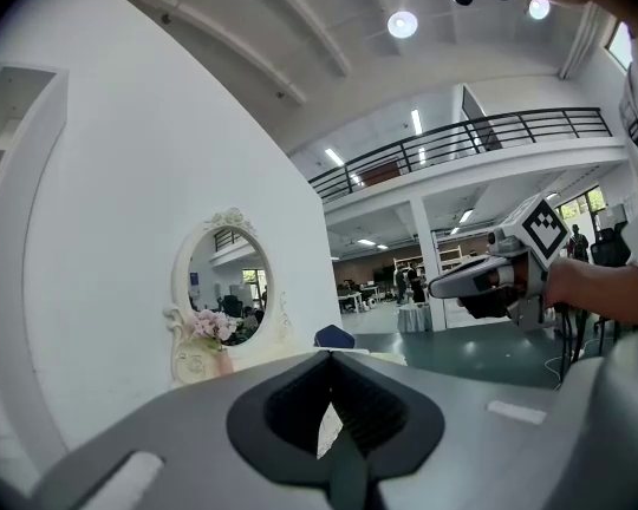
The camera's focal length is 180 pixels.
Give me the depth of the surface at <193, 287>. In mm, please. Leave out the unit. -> 640
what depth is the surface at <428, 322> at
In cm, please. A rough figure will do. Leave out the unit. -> 262
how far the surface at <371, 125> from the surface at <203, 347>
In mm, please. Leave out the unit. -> 5111
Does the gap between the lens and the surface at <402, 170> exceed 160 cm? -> Yes.
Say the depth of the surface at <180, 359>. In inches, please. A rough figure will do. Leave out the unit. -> 20
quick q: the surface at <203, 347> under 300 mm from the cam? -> No.
